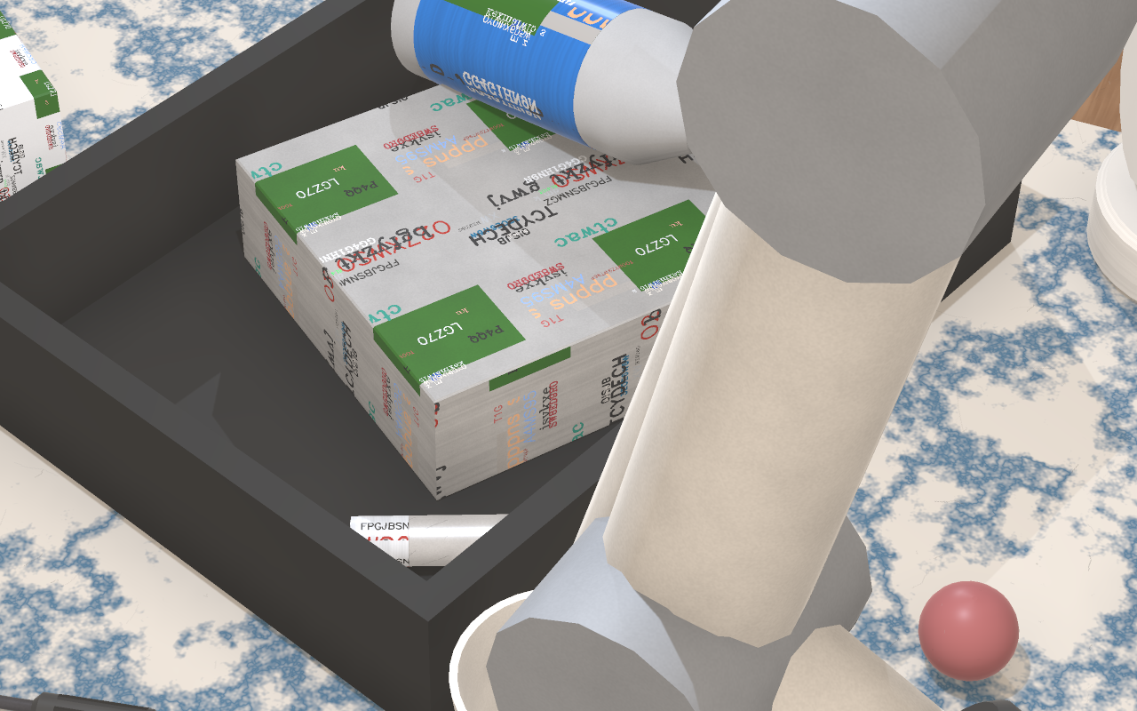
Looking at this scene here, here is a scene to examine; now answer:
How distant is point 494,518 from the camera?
107.4cm

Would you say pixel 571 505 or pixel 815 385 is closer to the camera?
pixel 815 385

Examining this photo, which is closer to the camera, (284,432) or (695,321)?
(695,321)

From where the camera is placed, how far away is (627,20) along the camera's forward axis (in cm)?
114.2

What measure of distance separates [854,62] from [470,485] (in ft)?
2.169

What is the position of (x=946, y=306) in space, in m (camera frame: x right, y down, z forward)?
(0.175, -0.023, 1.205)

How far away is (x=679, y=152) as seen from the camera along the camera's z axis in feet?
3.745

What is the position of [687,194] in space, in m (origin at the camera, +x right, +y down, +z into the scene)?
(0.053, -0.072, 1.162)

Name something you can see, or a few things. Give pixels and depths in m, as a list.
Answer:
- ball (968, 631): 1.020 m

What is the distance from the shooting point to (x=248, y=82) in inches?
47.31

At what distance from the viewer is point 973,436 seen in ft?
3.757

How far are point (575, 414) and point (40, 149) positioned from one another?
0.984 feet

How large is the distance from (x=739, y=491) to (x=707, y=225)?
0.057m

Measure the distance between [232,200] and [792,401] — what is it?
73.4 cm

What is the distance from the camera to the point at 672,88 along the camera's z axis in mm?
1125

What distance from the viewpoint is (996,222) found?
1.212m

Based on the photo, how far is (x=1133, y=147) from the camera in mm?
1184

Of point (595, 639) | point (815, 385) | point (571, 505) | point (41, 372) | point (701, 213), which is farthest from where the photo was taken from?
point (701, 213)
